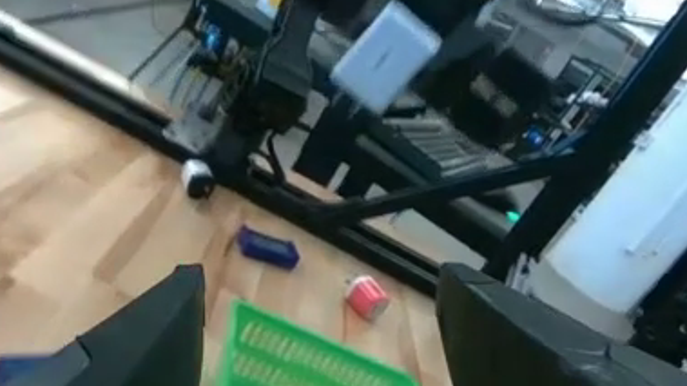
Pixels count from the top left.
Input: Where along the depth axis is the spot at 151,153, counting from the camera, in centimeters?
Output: 66.6cm
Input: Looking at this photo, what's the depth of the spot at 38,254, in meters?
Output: 0.412m
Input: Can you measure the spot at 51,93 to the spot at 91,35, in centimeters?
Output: 337.3cm
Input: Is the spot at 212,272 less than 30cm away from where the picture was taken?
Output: no
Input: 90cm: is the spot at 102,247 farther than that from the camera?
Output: no
